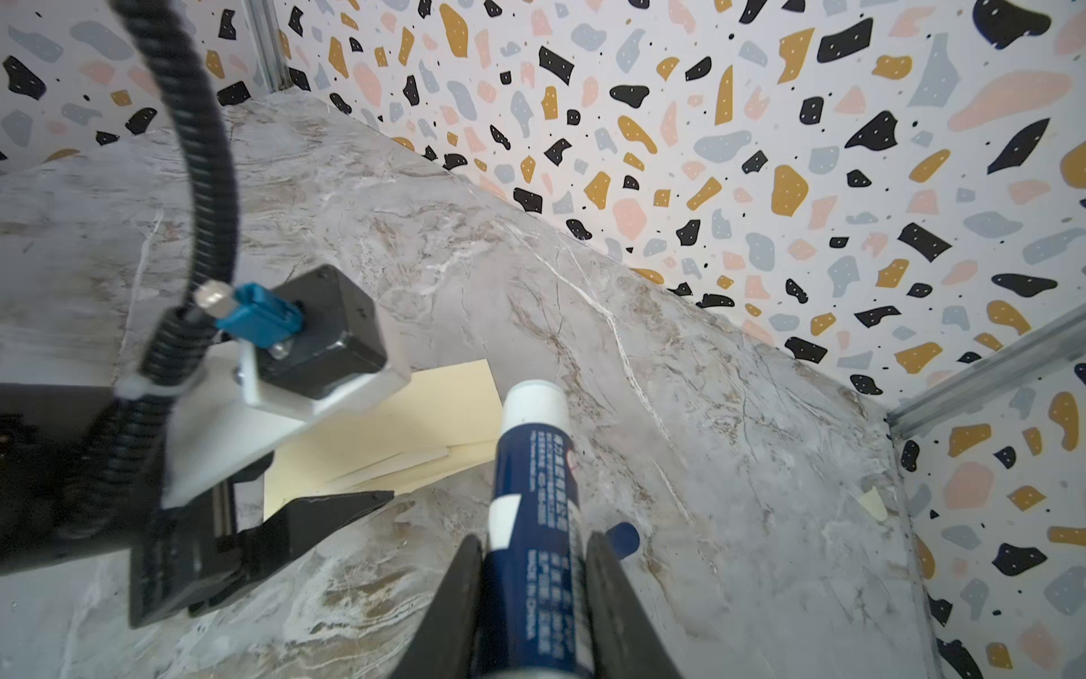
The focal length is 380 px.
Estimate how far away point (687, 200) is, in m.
0.546
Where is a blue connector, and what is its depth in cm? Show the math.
Pixel: (258, 317)
Edge pixels: (236, 336), (260, 285)
Size in pixels = sqrt((260 - 236)**2 + (336 - 285)**2) = 56 px
Real size ~ 1.5 cm
Depth = focal length * real size / size in pixels = 380 * 1.5 / 56 = 10.2 cm
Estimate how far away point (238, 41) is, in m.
0.650
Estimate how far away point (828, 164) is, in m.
0.449
